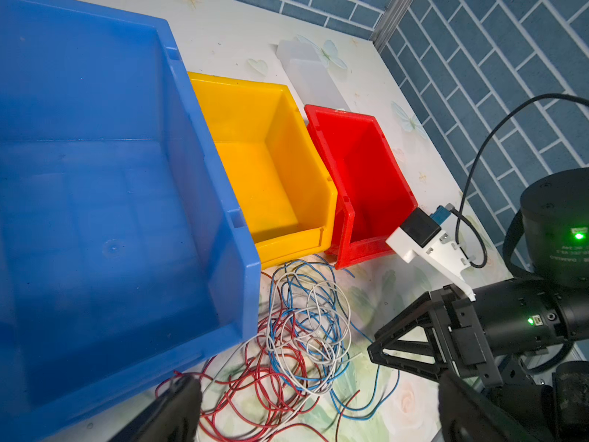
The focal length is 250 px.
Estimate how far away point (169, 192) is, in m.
0.253
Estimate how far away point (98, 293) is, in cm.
19.7
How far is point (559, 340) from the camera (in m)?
0.181
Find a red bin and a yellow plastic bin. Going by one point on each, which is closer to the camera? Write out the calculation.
Red bin: at (376, 201), depth: about 35.8 cm
Yellow plastic bin: at (278, 172), depth: about 32.4 cm
Depths: 32.4 < 35.8
Closer: yellow plastic bin
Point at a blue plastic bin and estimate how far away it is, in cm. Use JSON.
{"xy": [116, 261], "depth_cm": 21.0}
